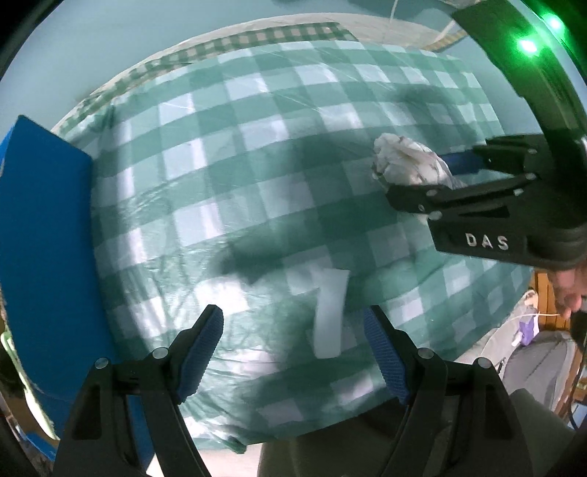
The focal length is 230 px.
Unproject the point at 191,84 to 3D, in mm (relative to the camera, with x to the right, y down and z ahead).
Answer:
(-100, -160, 163)

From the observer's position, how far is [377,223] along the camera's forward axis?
17.7 cm

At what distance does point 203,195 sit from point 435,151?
0.23 meters

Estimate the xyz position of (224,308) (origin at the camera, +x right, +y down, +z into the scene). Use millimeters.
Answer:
(-52, 47, 162)

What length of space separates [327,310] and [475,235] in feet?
0.40

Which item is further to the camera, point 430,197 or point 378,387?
point 378,387

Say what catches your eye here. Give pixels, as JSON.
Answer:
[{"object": "cardboard box", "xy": [44, 238]}]

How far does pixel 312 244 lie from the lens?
0.560ft

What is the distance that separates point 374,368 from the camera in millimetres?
172

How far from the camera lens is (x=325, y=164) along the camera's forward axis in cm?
17.4

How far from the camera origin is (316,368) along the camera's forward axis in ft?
0.55

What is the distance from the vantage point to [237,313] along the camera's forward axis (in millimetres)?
163

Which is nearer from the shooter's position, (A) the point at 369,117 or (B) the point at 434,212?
(B) the point at 434,212

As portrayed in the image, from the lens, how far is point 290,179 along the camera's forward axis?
171 millimetres

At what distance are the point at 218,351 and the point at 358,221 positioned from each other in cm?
15.3

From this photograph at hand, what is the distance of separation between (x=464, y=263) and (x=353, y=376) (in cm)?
16.0

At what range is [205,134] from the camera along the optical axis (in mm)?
164

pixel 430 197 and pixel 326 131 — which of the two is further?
pixel 326 131
